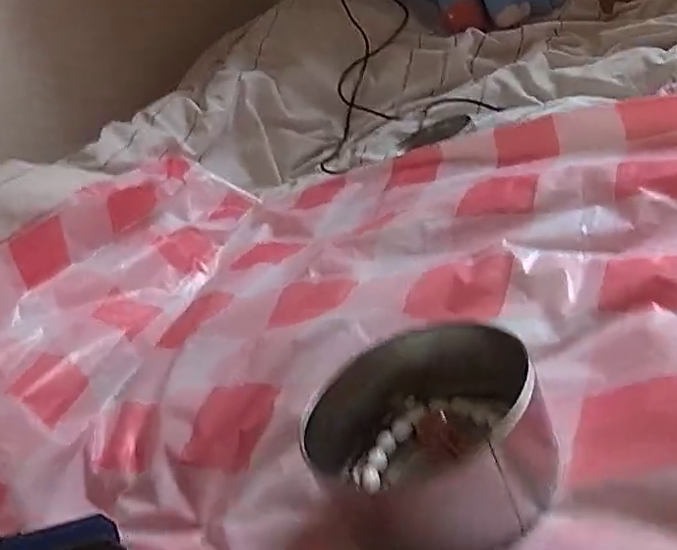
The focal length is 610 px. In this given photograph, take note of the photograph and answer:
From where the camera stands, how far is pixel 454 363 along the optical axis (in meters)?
0.269

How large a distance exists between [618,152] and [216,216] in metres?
0.408

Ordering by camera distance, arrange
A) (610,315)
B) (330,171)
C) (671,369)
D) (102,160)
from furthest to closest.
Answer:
(330,171)
(102,160)
(610,315)
(671,369)

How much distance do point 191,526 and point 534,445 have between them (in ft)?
0.656

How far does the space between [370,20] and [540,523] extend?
803 millimetres

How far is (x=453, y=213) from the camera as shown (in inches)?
16.97

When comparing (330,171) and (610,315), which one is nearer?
(610,315)

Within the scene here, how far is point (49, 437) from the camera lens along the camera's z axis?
391 millimetres

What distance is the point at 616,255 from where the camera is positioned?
323 millimetres

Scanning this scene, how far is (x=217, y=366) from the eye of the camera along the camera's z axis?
0.393m

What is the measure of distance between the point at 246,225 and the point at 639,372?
469 millimetres

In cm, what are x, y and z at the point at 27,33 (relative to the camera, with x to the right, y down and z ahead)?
(-50.7, -41.0, 82.7)

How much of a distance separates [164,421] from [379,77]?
0.601 metres

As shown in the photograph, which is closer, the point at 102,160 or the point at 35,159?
the point at 102,160

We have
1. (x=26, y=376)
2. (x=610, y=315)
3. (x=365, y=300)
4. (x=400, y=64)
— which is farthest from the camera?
(x=400, y=64)

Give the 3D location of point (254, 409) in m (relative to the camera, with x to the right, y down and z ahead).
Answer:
(-0.049, 0.075, 0.340)

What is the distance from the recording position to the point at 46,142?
84.8cm

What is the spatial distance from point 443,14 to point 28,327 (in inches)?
26.80

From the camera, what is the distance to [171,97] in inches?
30.03

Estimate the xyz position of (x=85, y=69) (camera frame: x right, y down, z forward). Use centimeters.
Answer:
(-42.4, -35.6, 90.4)

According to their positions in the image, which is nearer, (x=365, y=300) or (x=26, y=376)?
(x=365, y=300)

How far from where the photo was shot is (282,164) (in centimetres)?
79.0

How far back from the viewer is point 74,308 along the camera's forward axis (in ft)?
1.618
